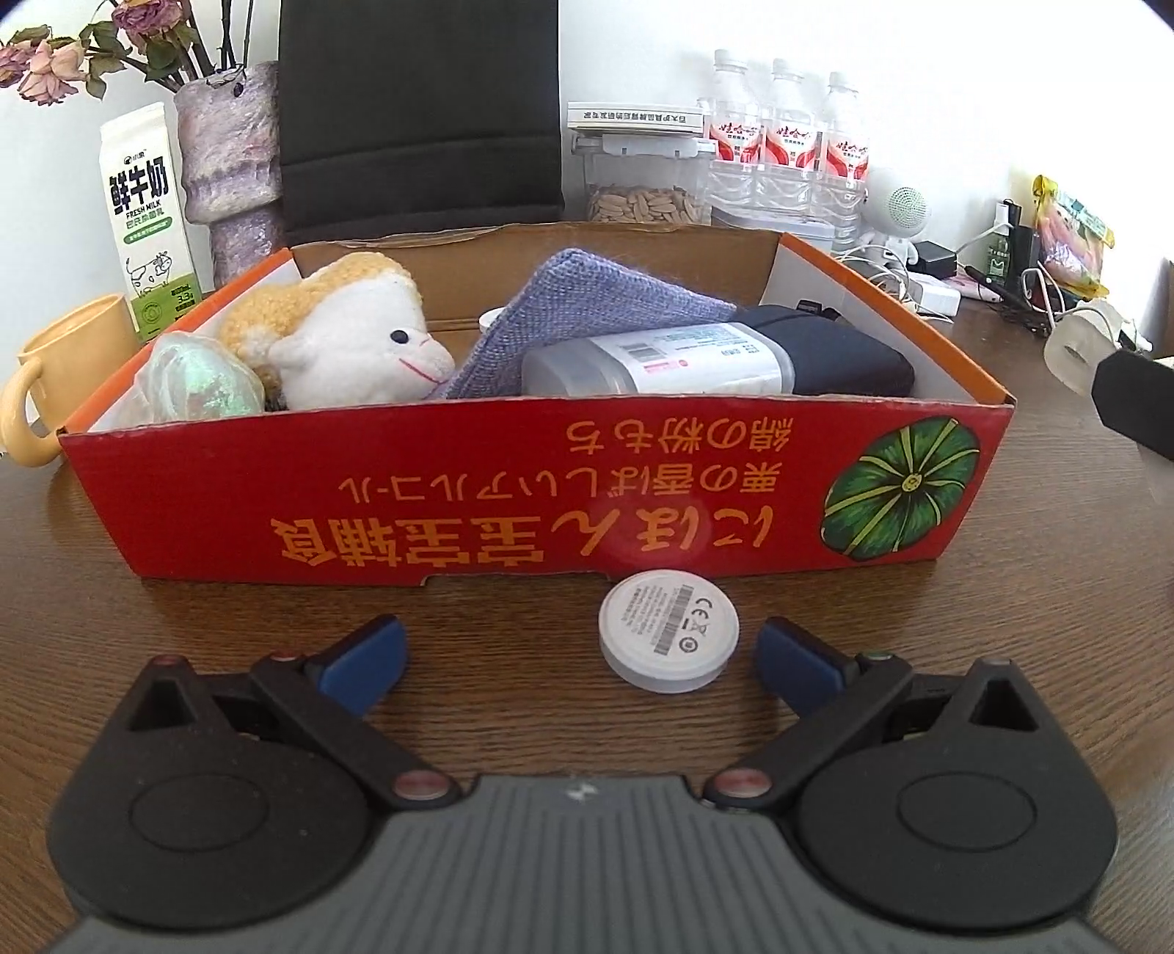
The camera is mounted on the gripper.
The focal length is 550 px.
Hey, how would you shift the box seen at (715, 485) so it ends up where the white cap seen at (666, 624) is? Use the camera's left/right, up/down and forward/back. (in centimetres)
1.3 centimeters to the left, 3.9 centimeters down, 0.3 centimeters forward.
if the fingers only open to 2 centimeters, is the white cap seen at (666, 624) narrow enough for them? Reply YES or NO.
NO.
